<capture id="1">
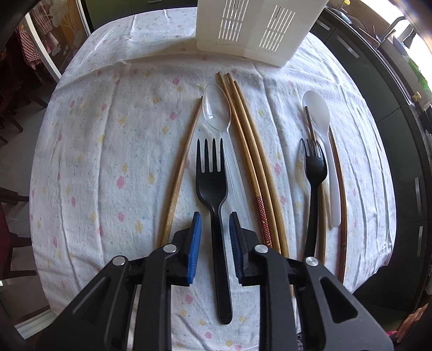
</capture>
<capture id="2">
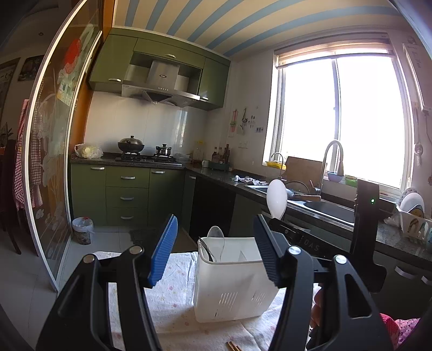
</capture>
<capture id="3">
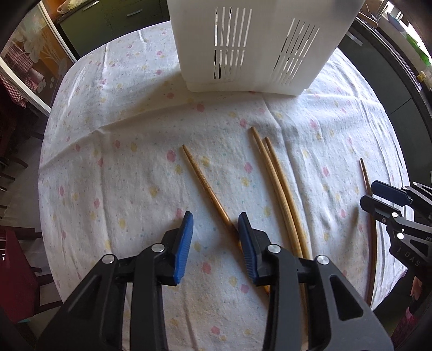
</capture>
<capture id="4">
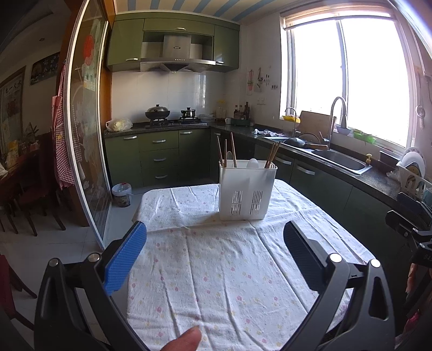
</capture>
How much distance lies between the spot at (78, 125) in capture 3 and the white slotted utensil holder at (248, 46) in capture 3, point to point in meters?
0.204 m
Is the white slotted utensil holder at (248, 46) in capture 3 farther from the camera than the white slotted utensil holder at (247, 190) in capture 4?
no
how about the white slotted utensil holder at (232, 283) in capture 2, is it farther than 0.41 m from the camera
no
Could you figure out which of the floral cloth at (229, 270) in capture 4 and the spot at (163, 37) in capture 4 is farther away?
the spot at (163, 37) in capture 4
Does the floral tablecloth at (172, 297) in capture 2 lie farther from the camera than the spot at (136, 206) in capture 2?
no
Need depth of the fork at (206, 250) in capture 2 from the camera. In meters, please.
0.214 m
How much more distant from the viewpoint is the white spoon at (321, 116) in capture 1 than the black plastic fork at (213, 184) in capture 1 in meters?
0.028 m
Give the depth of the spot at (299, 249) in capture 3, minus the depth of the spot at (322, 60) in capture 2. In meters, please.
-0.932 m
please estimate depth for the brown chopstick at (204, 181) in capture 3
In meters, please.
0.134 m
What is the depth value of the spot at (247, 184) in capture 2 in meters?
1.201 m
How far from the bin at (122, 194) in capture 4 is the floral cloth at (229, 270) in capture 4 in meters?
1.660 m
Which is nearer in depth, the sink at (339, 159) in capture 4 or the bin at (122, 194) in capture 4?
the sink
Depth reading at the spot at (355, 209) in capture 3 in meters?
0.130 m
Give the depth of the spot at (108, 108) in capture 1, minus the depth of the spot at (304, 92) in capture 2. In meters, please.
-1.178 m
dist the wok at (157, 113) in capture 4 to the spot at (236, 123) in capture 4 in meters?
0.995 m
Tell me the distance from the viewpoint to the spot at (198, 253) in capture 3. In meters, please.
0.122 m
